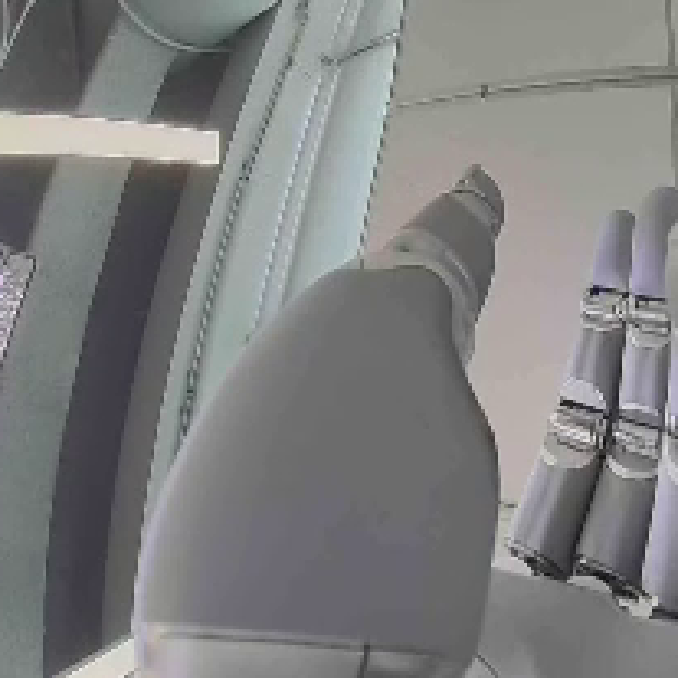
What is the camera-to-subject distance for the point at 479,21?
124.2cm

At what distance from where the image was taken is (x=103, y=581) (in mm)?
1945

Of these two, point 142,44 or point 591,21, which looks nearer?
point 591,21

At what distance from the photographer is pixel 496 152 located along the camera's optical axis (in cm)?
113.7

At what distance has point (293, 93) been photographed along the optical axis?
2.16 meters

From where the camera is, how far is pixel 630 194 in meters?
0.85

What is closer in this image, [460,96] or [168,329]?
[460,96]

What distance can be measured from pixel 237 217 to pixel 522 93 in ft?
4.39

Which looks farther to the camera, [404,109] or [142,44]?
[142,44]

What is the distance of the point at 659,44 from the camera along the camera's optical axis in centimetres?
81.9

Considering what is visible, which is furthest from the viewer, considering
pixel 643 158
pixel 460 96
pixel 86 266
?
pixel 86 266

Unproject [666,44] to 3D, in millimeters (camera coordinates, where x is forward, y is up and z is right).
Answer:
(805, 605, 772)

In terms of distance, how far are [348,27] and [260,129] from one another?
2.169 ft

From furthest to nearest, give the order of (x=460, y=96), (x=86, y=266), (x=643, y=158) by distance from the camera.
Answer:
(x=86, y=266), (x=460, y=96), (x=643, y=158)

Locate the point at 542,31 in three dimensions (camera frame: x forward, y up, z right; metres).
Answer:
(1.074, 0.722, 0.543)

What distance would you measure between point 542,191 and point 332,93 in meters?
1.47

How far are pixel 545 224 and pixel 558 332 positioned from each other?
0.750 feet

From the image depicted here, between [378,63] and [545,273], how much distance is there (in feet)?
4.62

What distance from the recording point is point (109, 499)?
1865 mm

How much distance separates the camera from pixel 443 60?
1327 mm

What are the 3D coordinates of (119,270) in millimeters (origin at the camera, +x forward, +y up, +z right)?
(1820, 215, -926)

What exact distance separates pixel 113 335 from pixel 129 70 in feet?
2.89

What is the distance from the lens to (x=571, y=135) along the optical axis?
980 millimetres
